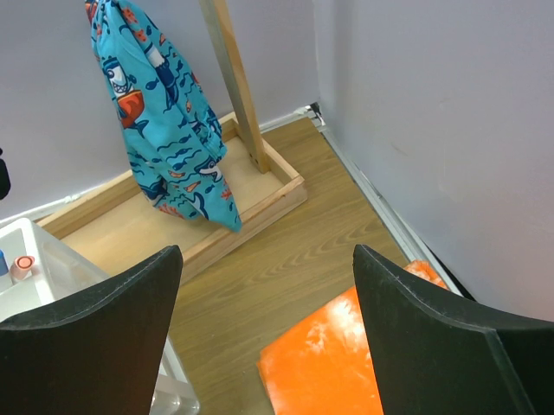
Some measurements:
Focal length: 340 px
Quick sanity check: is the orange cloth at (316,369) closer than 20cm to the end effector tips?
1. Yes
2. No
2.
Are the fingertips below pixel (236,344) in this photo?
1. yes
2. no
2.
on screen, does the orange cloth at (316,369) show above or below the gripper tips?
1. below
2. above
1.
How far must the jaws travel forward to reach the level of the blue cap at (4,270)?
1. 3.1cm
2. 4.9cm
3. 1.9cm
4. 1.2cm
2.
